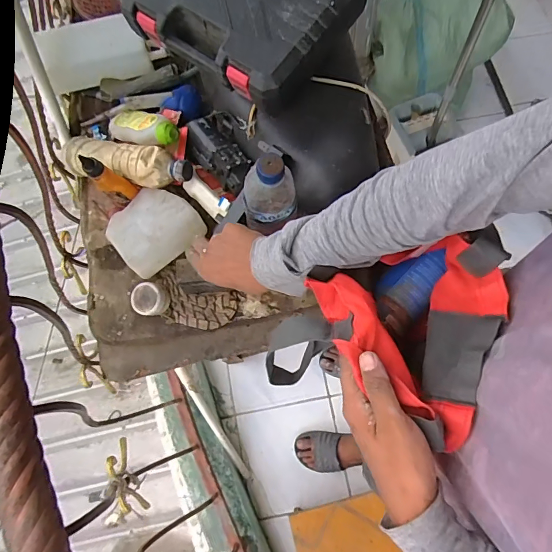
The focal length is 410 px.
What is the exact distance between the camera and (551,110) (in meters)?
0.28

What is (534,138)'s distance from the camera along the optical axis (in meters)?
0.28

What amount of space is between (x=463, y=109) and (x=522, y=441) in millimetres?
1543

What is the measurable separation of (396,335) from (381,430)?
0.500 ft

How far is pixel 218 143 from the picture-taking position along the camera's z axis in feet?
2.11

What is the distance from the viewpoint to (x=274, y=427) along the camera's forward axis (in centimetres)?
130.1

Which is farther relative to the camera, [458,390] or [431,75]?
[431,75]

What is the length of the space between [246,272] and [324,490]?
105.1 centimetres

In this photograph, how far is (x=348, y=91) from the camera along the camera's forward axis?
2.113 feet

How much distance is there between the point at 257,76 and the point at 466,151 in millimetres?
332

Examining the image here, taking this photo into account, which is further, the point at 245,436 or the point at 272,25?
the point at 245,436

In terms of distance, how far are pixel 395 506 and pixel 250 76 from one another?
522 mm

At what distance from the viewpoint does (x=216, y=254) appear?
19.50 inches

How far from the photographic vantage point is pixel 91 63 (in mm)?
739

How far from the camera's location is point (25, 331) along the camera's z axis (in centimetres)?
249.2

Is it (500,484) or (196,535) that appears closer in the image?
(500,484)

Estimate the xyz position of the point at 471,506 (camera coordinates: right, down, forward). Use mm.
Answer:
(159, 188, 336)

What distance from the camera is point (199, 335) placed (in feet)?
2.09

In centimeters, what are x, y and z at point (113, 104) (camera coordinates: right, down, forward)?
(-28.8, -30.4, 73.4)

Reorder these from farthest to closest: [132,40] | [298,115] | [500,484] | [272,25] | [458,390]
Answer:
[132,40] → [298,115] → [272,25] → [458,390] → [500,484]

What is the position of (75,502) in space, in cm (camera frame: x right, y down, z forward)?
(-105.9, 119.6, 221.0)

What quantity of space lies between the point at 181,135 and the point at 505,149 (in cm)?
50.3

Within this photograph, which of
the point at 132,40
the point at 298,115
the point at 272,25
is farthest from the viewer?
the point at 132,40
